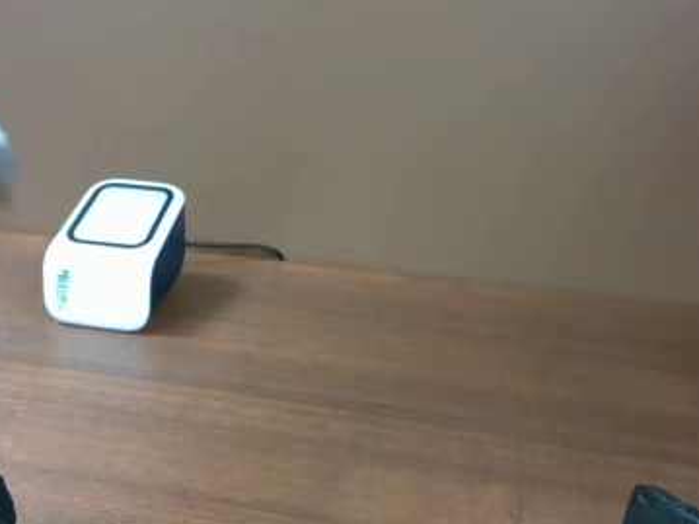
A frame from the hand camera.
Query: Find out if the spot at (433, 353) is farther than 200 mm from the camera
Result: Yes
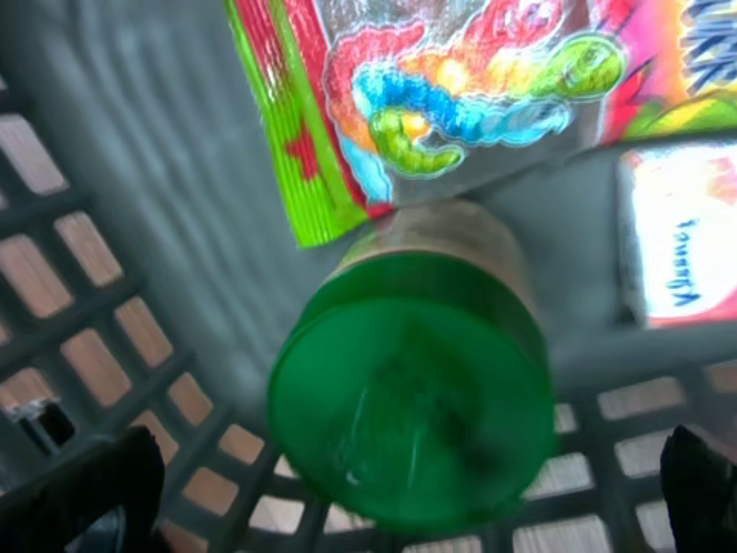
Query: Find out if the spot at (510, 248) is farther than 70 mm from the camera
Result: Yes
